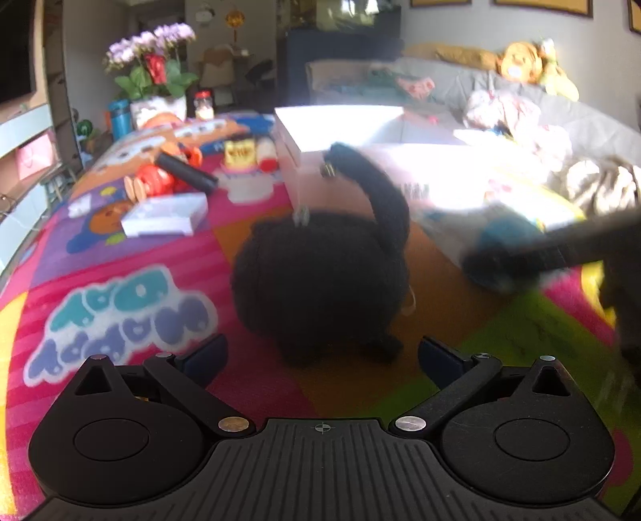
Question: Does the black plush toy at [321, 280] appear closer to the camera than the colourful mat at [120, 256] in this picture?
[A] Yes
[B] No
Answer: [A] Yes

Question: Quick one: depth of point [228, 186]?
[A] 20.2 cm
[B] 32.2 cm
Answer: [B] 32.2 cm

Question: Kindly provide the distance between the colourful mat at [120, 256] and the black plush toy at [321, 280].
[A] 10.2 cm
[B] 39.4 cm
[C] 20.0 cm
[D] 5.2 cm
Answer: [C] 20.0 cm

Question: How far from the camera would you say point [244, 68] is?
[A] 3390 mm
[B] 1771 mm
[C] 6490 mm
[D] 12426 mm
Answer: [A] 3390 mm

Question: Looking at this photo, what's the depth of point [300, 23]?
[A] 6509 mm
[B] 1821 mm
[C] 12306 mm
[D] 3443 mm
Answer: [B] 1821 mm

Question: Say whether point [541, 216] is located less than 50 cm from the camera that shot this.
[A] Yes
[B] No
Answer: [A] Yes

